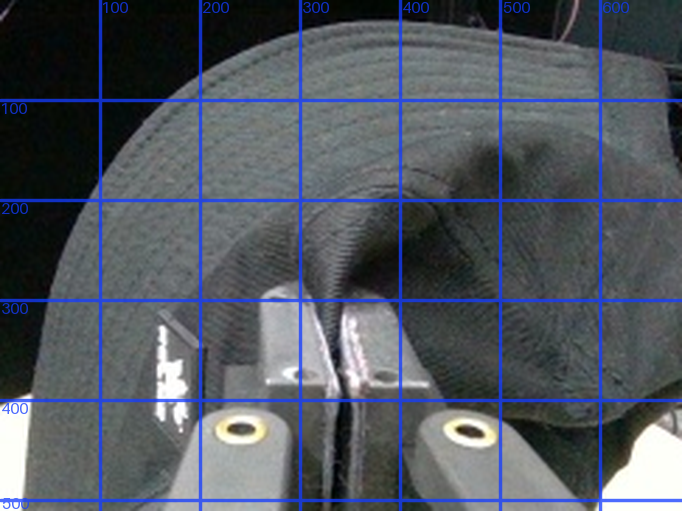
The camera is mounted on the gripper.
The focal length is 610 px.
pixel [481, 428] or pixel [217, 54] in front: pixel [481, 428]
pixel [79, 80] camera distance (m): 1.04
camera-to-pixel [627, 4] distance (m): 1.29
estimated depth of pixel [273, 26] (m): 1.26
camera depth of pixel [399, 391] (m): 0.08
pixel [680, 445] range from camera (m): 0.49
